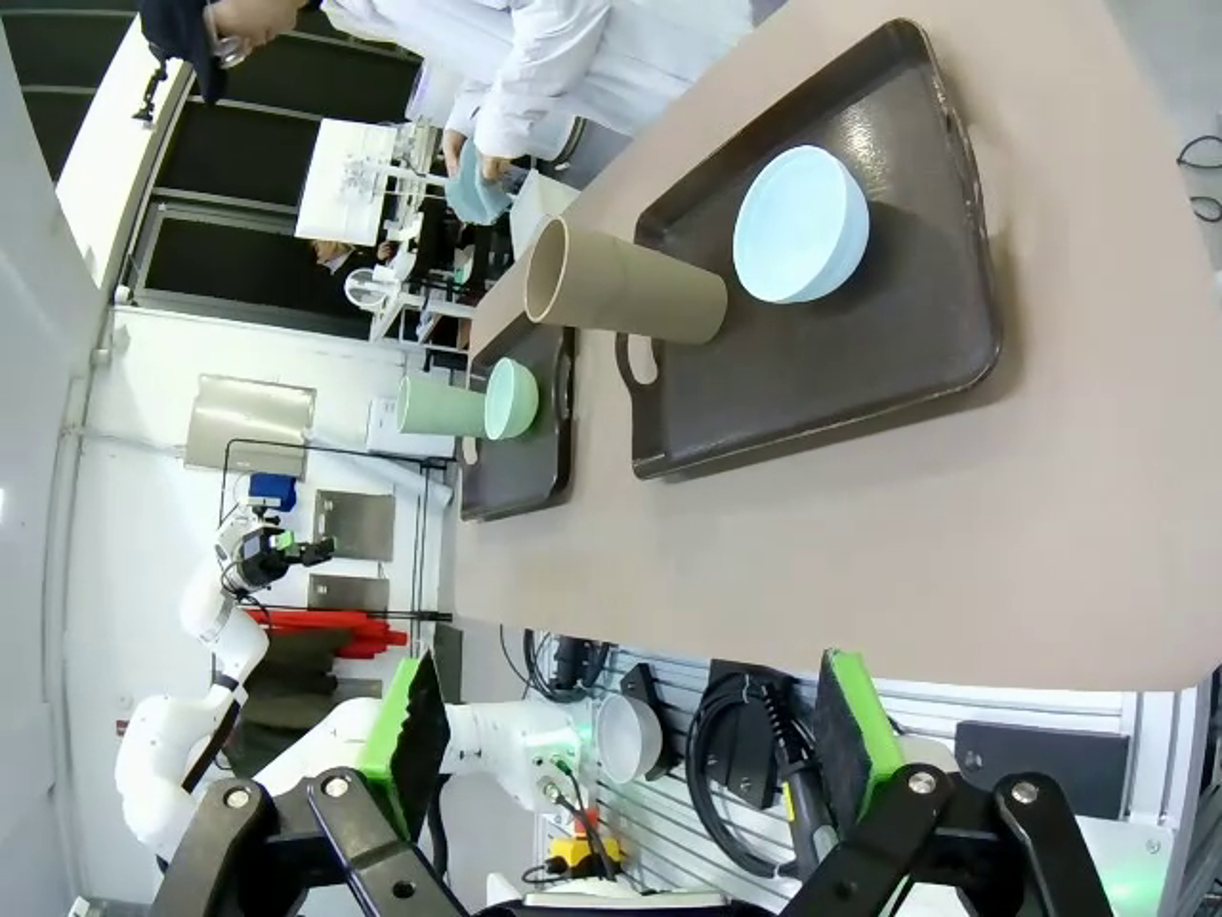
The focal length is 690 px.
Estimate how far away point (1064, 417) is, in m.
0.319
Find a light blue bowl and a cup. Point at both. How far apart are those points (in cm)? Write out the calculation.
Light blue bowl: pixel (804, 214), depth ≈ 43.6 cm
Cup: pixel (592, 277), depth ≈ 51.6 cm
Difference across the image ≈ 14.8 cm
Depth difference = 51.6 − 43.6 = 8.0 cm
Total distance = √(difference across the image² + depth difference²) = √(14.8² + 8.0²) = 16.8 cm
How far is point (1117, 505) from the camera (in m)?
0.286
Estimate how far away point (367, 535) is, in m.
4.224
